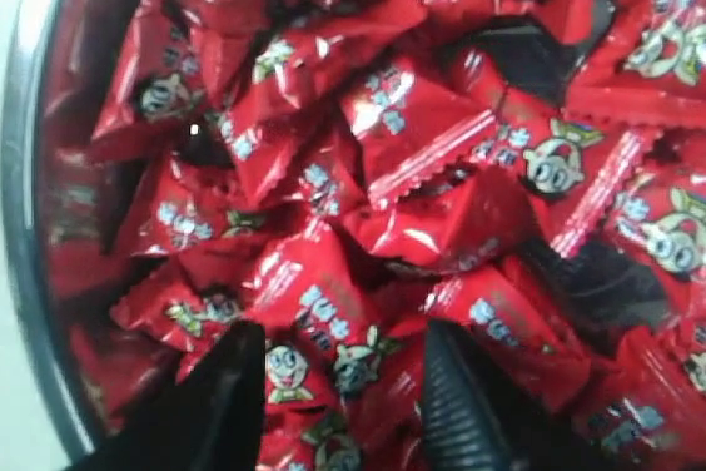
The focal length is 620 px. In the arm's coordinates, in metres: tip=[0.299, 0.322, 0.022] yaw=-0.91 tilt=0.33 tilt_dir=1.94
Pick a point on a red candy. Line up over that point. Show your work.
Red candy: at (641, 410)
Spot straight below the gripper: (351, 353)
Error right in the picture: about 0.056 m
Error up in the picture: about -0.009 m
Picture right, in the arm's axes = (cos(yaw), sin(yaw)) = (cos(-0.91), sin(-0.91)) = (0.614, -0.790)
Picture up, in the arm's axes = (-sin(yaw), cos(yaw)) = (0.790, 0.614)
Move = error right * picture right + error up * picture up = 0.056 * (0.614, -0.790) + (-0.009) * (0.790, 0.614) = (0.027, -0.050) m
Target = tip + move = (0.299, 0.322) + (0.027, -0.050) = (0.326, 0.272) m
Length of the move = sqrt(0.027^2 + (-0.050)^2) = 0.057 m
Lined up before moving (within 0.02 m)? 0.057 >= 0.02, so no
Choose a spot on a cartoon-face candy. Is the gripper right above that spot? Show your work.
Cartoon-face candy: at (555, 169)
Spot straight below the gripper: (351, 353)
Error right in the picture: about 0.035 m
Error up in the picture: about 0.037 m
Picture right, in the arm's axes = (cos(yaw), sin(yaw)) = (cos(-0.91), sin(-0.91)) = (0.614, -0.790)
Picture up, in the arm's axes = (-sin(yaw), cos(yaw)) = (0.790, 0.614)
Move = error right * picture right + error up * picture up = 0.035 * (0.614, -0.790) + 0.037 * (0.790, 0.614) = (0.051, -0.005) m
Target = tip + move = (0.299, 0.322) + (0.051, -0.005) = (0.350, 0.317) m
Length of the move = sqrt(0.051^2 + (-0.005)^2) = 0.051 m
Lined up (within 0.02 m)? 0.051 >= 0.02, so no
